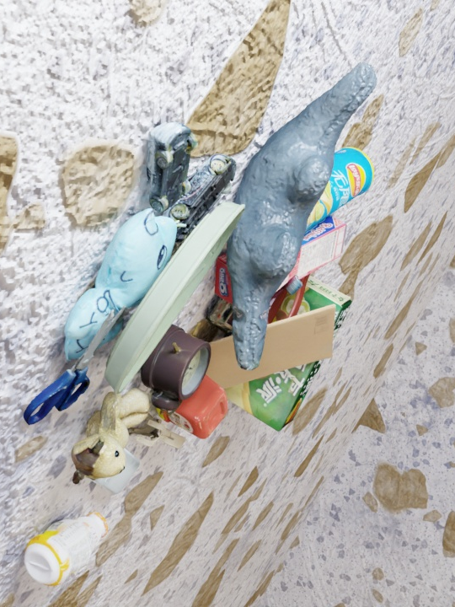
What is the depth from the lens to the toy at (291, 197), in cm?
86.8
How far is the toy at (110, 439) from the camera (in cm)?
87.6
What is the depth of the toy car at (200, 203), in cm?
78.3
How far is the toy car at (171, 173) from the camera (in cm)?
70.2
